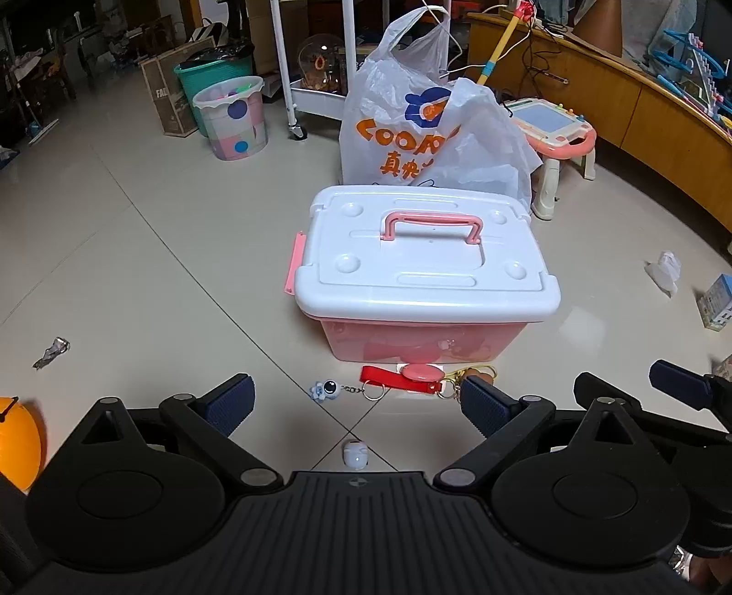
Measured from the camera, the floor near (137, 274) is 577 mm away.
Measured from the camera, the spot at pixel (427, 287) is 322 mm away.
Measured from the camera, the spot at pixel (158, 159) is 858 mm away.
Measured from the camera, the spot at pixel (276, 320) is 505 mm away.
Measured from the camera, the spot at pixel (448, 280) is 331 mm away.
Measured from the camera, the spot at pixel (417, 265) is 345 mm away.
